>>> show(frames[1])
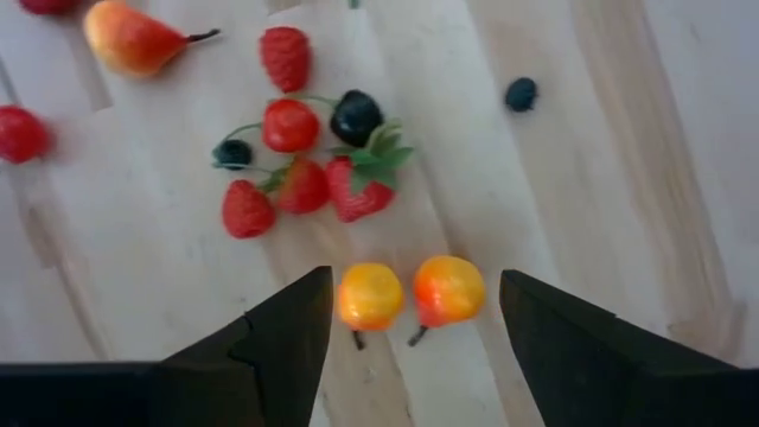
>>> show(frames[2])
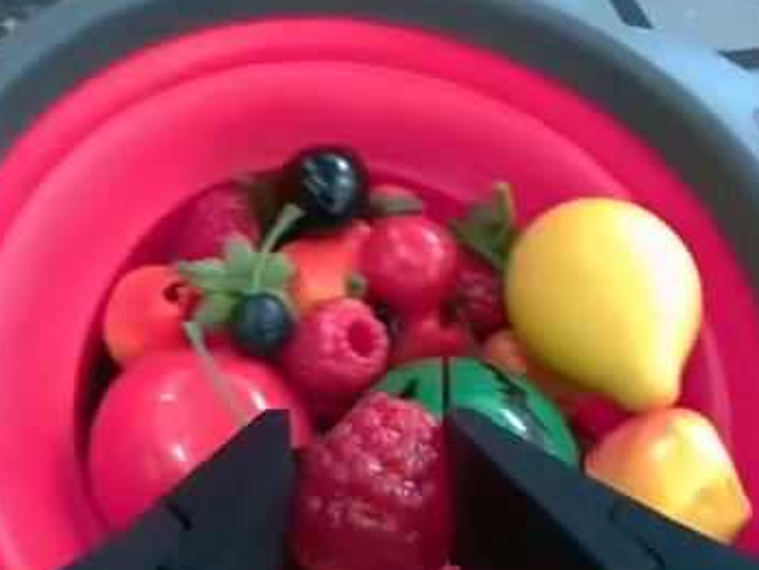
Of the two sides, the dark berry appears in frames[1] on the right.
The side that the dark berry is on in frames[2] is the left.
